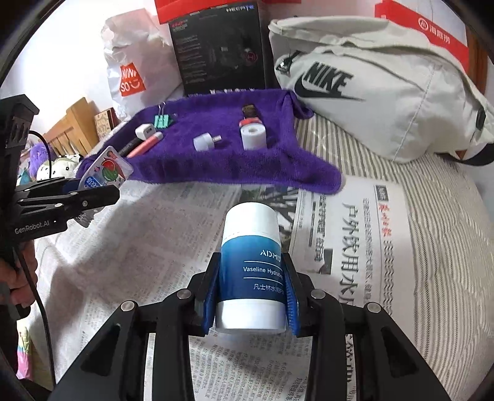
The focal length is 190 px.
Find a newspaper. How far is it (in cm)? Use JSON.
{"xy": [141, 250], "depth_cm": 16.3}
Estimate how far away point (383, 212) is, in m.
0.150
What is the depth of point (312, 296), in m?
0.076
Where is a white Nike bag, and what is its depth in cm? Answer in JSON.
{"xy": [374, 76], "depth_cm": 15.5}
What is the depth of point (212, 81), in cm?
36.5
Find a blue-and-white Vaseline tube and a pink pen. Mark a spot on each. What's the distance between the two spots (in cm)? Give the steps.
Blue-and-white Vaseline tube: pixel (253, 295), depth ≈ 8.3 cm
Pink pen: pixel (150, 142), depth ≈ 27.3 cm
Gap across the image ≈ 22.9 cm
Depth gap = 27.3 - 8.3 = 19.0 cm
Straight-line distance = sqrt(gap across the image^2 + depth gap^2) = sqrt(22.9^2 + 19.0^2) = 29.8 cm
